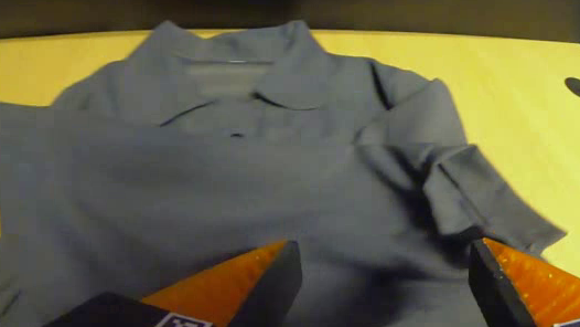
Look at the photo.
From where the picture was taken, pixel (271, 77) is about 0.357m away.
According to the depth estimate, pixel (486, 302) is 0.107m from the camera.
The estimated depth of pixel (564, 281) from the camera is 0.088m.
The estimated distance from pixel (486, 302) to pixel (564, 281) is 0.030m.
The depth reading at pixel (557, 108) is 0.333m.
